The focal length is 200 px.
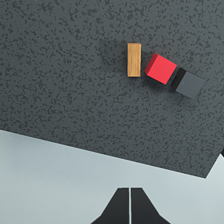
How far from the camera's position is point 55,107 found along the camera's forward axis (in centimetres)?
40.0

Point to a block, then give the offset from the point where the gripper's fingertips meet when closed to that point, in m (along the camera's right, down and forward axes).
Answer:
(134, 59), offset (0.028, -0.132, 0.220)

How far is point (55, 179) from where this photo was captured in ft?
5.192

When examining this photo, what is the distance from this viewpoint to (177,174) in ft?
5.016

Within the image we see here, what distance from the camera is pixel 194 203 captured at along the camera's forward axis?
5.395ft

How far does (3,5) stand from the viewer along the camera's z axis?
333mm

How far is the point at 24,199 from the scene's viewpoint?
5.502 feet

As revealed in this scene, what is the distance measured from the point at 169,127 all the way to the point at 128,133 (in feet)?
0.285

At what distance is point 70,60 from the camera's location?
1.190 feet

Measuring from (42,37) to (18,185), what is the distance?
5.186 feet

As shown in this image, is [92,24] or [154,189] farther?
[154,189]

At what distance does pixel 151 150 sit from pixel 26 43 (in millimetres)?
322

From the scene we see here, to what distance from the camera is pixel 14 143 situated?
1.465 m

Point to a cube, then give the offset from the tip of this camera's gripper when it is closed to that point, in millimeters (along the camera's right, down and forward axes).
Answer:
[160,68], offset (72, -116, 217)

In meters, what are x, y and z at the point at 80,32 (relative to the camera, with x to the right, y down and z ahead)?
(-0.052, -0.136, 0.343)

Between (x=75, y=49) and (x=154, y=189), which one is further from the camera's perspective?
(x=154, y=189)

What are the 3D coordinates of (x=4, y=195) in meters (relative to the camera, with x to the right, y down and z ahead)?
(-0.863, 0.677, 1.662)

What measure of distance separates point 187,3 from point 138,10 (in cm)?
8.3
